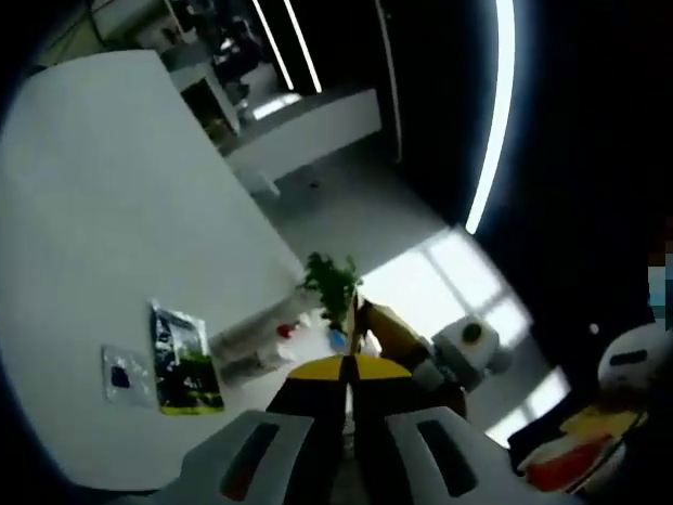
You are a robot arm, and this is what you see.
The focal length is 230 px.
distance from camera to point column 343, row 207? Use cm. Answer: Roughly 330.8 cm.
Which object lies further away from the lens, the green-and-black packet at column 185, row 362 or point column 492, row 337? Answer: The green-and-black packet at column 185, row 362 is more distant.
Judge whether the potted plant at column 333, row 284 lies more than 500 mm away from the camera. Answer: Yes.
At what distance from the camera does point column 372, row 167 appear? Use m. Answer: 3.570 m from the camera.
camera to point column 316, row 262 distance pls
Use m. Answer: 1.215 m, roughly.
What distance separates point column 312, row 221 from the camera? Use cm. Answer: 330.6 cm or so.
